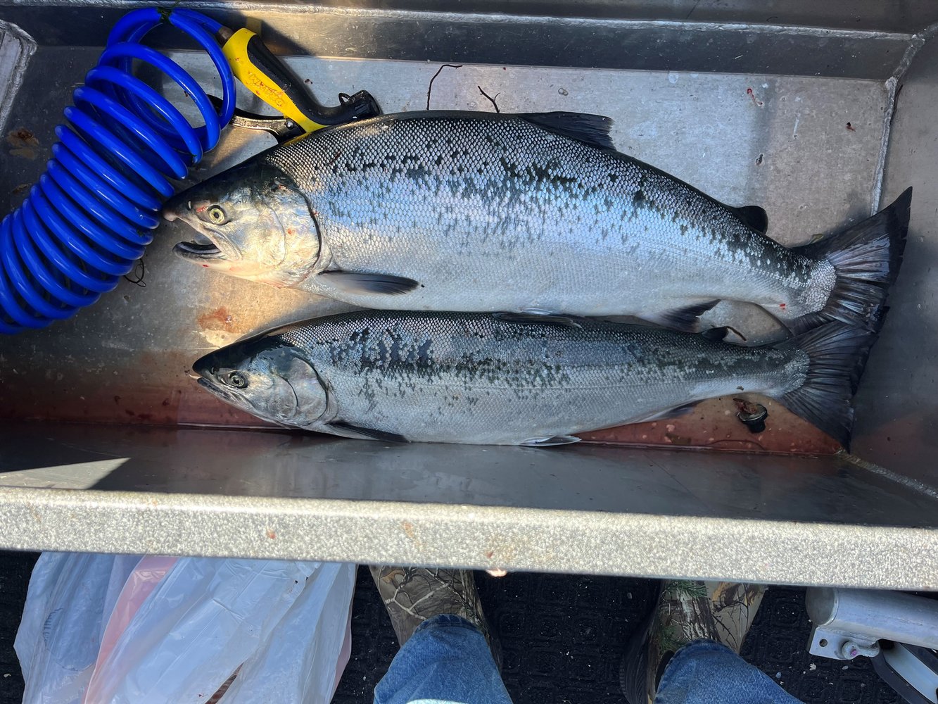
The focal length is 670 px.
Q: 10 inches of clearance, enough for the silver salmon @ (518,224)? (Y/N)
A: Y
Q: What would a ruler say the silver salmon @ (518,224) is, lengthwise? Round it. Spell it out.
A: Twenty-seven inches
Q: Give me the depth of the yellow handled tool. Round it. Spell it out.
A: Twenty-seven inches
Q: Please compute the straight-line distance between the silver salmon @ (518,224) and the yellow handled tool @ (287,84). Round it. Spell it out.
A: Eleven inches
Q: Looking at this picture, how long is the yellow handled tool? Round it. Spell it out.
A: Seven inches
